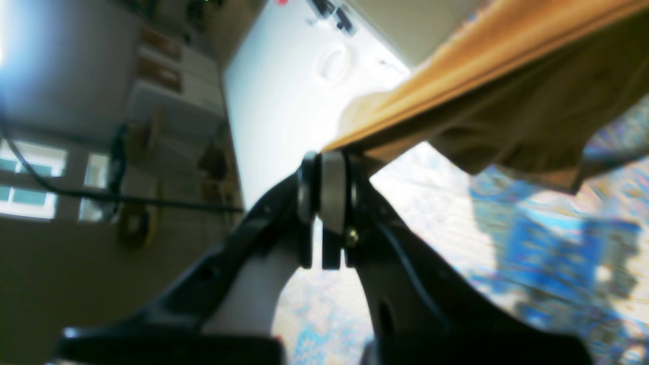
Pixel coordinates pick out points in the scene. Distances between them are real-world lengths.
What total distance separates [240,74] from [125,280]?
1.729m

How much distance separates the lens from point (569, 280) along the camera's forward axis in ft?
1.084

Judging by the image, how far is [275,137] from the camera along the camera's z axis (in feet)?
2.972

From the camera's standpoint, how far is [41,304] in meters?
1.616

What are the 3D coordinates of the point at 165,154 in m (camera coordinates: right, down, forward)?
(-1.542, -0.281, 2.562)

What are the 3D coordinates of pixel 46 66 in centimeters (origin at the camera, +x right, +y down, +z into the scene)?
(-220.3, -92.0, 209.4)

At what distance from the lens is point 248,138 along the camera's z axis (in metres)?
1.054

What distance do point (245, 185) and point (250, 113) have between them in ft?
0.969

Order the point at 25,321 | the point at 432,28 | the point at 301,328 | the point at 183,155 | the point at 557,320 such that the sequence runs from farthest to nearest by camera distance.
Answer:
the point at 183,155, the point at 25,321, the point at 301,328, the point at 432,28, the point at 557,320

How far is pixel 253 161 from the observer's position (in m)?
0.991

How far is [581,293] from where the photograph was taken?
320 mm

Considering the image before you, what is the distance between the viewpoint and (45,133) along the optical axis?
2.066 meters

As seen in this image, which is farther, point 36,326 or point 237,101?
point 36,326

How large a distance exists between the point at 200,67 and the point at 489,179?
3154 millimetres

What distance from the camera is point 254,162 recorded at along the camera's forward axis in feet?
3.224

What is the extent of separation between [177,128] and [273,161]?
2.349m

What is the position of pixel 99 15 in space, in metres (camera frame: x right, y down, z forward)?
(-2.015, -1.475, 2.360)

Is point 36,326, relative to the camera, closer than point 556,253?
No

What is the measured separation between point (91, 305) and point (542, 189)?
2432 mm

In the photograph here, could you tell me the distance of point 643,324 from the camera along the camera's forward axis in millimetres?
280

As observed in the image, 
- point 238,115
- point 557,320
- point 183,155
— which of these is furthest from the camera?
point 183,155

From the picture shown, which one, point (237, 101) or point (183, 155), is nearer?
point (237, 101)

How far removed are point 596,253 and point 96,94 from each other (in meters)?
3.136
